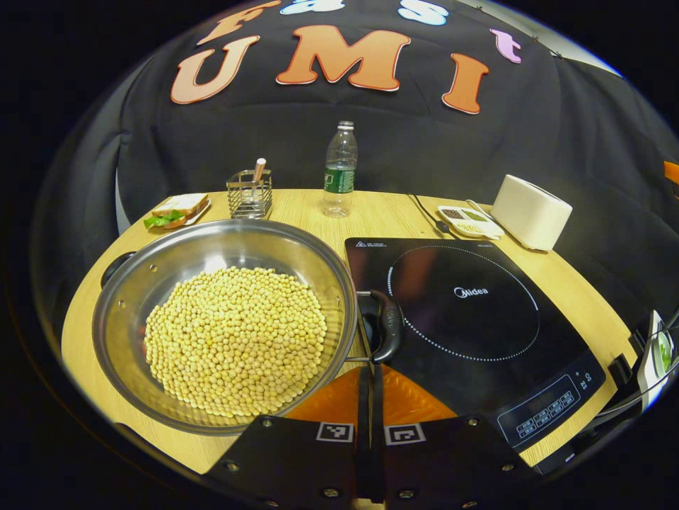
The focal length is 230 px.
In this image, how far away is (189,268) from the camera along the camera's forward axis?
9.78 inches

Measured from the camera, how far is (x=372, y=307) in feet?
0.67

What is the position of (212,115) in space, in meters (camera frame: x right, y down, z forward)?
(-0.419, -0.487, 0.492)

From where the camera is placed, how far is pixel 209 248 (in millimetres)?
262

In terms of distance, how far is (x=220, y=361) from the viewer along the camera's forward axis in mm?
161

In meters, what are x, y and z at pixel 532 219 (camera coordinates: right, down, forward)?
(0.431, -0.096, 0.366)

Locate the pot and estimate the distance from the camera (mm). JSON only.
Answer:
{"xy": [221, 322], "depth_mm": 199}

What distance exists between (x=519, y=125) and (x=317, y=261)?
900mm

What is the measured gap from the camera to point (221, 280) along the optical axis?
24.8 centimetres

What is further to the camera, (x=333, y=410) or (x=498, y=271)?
(x=498, y=271)

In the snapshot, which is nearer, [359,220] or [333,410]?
[333,410]

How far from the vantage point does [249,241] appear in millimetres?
273

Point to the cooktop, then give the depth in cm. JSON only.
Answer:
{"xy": [477, 322], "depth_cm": 18.2}

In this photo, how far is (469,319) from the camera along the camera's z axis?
18.7 cm

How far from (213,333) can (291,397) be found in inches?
4.09

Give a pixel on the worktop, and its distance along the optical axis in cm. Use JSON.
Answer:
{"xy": [377, 209], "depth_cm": 52.8}

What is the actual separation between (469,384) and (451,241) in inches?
9.66

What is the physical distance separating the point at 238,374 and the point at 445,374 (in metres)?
0.17

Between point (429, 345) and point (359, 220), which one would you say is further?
point (359, 220)

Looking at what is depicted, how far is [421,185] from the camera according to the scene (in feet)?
2.21
